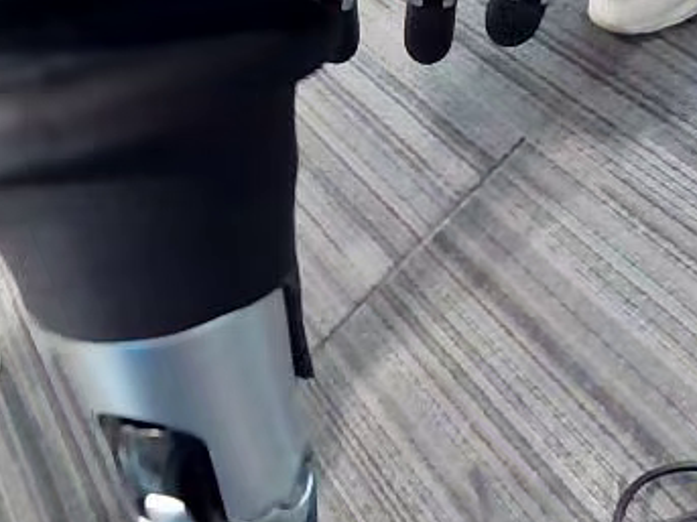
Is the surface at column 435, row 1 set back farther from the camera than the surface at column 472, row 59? Nope.
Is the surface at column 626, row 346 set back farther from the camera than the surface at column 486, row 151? Nope.
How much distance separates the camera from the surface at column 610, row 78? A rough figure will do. Approximately 534 millimeters.
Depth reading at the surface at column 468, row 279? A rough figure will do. Approximately 548 millimeters.
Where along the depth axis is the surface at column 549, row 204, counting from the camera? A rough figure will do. Approximately 531 millimeters.
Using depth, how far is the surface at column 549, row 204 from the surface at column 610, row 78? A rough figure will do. Approximately 124 millimeters.
